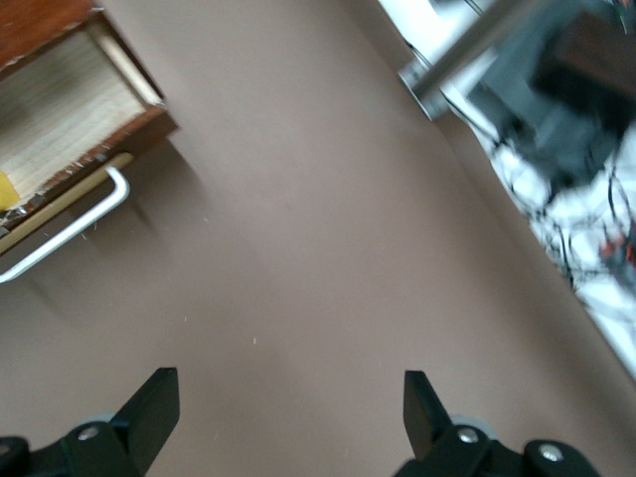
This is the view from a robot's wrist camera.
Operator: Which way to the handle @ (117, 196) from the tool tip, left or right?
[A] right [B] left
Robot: B
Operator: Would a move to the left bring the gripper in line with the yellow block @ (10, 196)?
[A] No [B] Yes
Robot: B
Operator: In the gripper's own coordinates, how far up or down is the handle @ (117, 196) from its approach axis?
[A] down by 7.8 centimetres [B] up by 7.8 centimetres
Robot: B
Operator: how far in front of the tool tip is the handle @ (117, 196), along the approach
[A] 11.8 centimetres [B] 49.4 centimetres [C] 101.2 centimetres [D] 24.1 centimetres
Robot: D
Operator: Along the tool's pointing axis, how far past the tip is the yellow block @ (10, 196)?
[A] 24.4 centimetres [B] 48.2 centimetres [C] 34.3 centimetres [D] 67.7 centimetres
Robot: A
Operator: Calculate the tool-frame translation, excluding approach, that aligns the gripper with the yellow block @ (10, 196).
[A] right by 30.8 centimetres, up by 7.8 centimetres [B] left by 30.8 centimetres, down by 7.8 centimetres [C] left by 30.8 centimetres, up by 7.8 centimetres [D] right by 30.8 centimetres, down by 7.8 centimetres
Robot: C
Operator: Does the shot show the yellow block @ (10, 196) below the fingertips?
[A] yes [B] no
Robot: B
